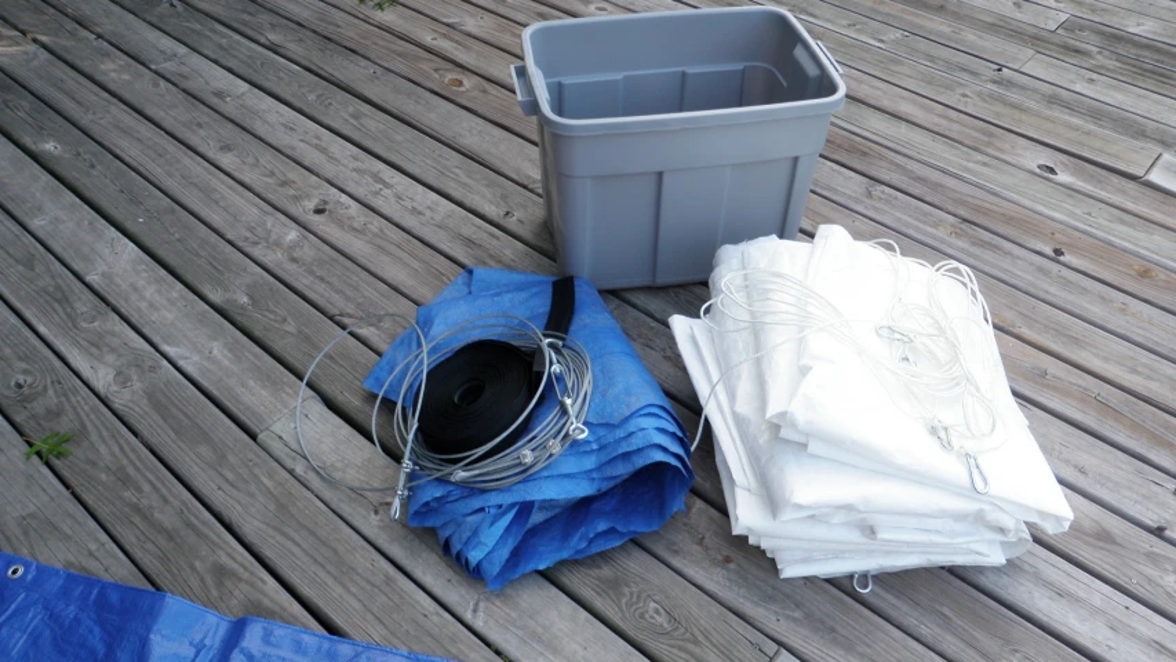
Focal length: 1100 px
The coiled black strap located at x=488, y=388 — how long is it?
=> 0.35 m or so.
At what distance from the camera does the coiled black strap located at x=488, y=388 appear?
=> About 1.80 m from the camera.
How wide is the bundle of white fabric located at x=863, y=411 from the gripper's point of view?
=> Probably around 0.51 m.
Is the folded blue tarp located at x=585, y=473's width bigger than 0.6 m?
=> No.
